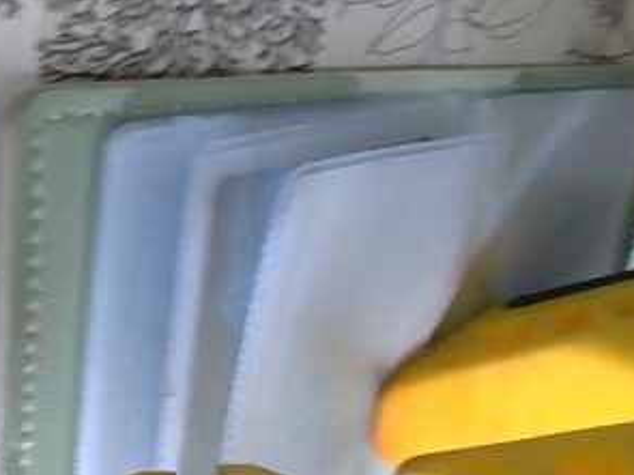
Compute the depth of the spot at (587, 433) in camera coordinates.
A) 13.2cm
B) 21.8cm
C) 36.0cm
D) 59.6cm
A
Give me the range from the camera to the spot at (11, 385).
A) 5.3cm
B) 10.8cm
B
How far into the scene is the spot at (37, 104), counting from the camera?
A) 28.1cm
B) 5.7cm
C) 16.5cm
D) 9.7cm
D
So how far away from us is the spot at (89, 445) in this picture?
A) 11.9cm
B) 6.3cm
A
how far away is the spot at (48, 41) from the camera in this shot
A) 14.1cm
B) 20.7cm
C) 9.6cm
C
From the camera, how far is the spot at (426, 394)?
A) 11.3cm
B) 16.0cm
B
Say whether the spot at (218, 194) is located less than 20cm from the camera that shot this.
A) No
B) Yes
B
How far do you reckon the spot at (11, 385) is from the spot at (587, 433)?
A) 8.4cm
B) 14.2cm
A
